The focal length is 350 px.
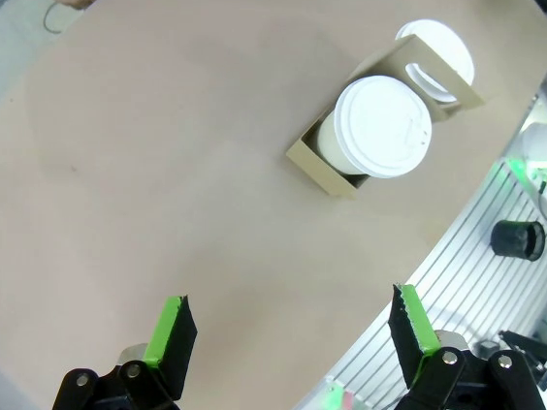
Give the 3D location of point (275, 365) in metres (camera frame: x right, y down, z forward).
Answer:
(0.002, 0.218, 0.444)

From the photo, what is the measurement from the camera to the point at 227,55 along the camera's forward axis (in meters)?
0.44

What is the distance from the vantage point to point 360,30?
470 mm

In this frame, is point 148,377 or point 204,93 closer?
point 148,377

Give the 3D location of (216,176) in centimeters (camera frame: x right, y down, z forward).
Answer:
(-7.1, -3.5, 43.7)

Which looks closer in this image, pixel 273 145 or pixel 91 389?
pixel 91 389

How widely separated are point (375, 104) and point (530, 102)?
0.44 metres

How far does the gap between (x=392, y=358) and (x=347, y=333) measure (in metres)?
0.24

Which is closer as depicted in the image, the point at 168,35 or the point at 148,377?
the point at 148,377

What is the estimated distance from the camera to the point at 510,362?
0.261 feet

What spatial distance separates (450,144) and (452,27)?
0.22m

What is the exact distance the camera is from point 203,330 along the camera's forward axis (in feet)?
1.42

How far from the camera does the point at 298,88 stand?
45.5 cm

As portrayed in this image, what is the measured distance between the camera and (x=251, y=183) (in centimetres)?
44.4

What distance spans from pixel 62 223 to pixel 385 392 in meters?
0.65

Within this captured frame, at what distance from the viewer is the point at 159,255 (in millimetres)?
425

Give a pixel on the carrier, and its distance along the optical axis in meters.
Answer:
(317, 162), 0.408 meters

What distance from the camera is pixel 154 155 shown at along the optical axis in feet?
1.40
